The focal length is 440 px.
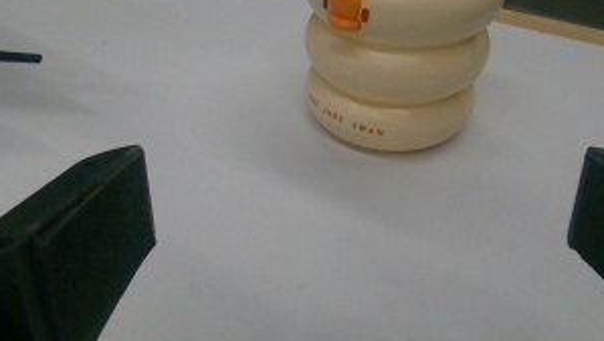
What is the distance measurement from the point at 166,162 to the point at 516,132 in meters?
0.21

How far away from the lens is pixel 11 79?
0.31 metres

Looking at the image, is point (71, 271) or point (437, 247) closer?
point (71, 271)

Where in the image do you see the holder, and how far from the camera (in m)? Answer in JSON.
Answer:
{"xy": [403, 39], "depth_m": 0.197}

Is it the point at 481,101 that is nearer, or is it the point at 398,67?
the point at 398,67

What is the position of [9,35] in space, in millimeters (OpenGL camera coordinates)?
(-238, 111, -364)

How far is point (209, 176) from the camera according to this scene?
0.784 feet

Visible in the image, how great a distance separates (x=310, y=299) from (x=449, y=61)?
0.424 feet

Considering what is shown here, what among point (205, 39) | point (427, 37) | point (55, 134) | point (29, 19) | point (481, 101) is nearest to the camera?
point (427, 37)

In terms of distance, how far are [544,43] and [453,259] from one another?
257 millimetres

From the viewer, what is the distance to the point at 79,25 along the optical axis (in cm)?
38.0

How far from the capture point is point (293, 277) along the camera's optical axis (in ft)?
0.63

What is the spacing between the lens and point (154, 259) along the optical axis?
0.20 m

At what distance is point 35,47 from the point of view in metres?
0.35

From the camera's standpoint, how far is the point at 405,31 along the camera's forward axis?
19.4cm

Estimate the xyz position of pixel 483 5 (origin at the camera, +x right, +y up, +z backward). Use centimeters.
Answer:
(8.4, 7.7, -19.5)

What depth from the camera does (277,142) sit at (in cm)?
25.9

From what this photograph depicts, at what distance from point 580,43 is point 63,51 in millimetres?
422
